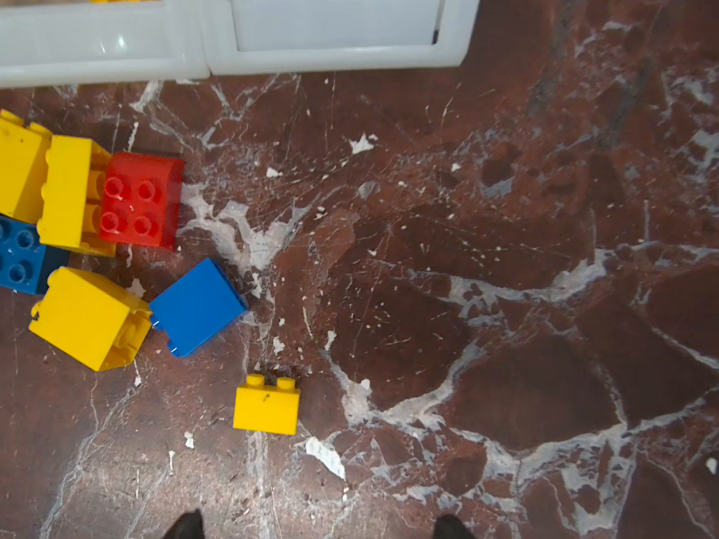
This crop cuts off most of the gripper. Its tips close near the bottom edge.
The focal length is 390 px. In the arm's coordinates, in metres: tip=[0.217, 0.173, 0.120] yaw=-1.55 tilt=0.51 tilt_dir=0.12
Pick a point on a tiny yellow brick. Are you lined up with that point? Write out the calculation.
Tiny yellow brick: at (266, 404)
Where the gripper would land: (321, 417)
Error right in the picture ~ -0.027 m
Error up in the picture ~ 0.010 m
Picture right, in the arm's axes = (cos(yaw), sin(yaw)) = (cos(-1.55), sin(-1.55)) = (0.021, -1.000)
Picture up, in the arm's axes = (-sin(yaw), cos(yaw)) = (1.000, 0.021)
Move = error right * picture right + error up * picture up = -0.027 * (0.021, -1.000) + 0.010 * (1.000, 0.021) = (0.009, 0.027) m
Goal = tip + move = (0.217, 0.173) + (0.009, 0.027) = (0.226, 0.200) m
Distance to move = sqrt(0.009**2 + 0.027**2) = 0.028 m
Lined up (within 0.02 m)? 0.028 >= 0.02, so no
